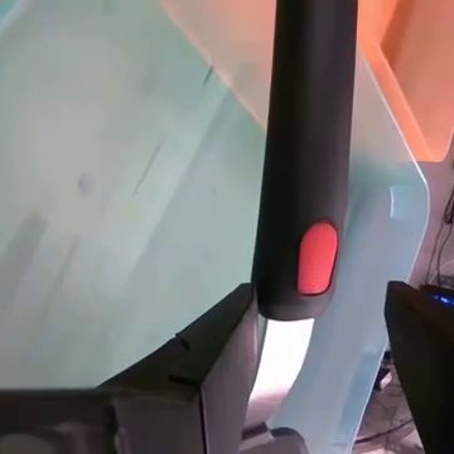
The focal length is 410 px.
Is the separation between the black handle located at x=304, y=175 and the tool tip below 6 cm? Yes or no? Yes
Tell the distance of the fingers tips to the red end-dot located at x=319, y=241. roughly 1.7 cm
